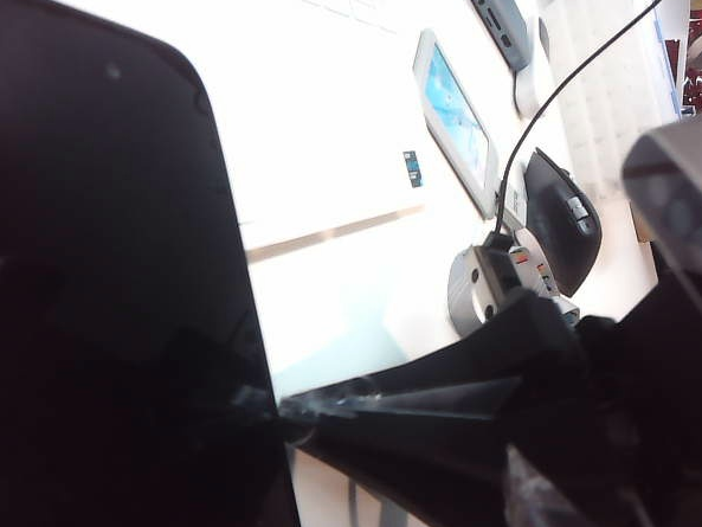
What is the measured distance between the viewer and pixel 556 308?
16.1 centimetres

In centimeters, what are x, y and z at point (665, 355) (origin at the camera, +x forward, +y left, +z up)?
(13.6, -7.9, -2.3)

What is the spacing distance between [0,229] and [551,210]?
1.269 ft

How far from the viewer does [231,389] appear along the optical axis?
12.2 centimetres

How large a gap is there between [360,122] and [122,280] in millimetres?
133

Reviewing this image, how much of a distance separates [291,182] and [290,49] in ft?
0.15

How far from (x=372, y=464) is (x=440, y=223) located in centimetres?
16.0

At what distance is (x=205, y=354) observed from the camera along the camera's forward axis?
0.12m

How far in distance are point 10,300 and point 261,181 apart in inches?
3.26

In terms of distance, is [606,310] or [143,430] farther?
[606,310]

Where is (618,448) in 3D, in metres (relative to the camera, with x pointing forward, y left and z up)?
(0.127, -0.063, -0.043)

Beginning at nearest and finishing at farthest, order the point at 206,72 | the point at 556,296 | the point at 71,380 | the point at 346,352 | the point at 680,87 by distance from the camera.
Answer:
the point at 71,380
the point at 206,72
the point at 346,352
the point at 556,296
the point at 680,87

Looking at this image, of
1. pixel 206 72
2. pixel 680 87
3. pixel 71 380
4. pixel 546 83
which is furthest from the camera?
pixel 680 87

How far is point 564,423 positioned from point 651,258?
4.432 ft

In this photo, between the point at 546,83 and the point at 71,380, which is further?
the point at 546,83

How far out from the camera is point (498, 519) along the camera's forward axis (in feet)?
0.46

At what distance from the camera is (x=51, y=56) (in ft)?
0.33

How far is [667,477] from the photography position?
127mm

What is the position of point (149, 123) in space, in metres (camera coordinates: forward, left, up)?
(0.113, 0.042, 0.029)

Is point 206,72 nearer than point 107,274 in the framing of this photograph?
No

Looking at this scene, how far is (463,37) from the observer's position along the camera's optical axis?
357 mm

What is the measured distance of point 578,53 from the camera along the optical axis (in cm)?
62.4

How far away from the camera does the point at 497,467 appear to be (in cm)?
13.3
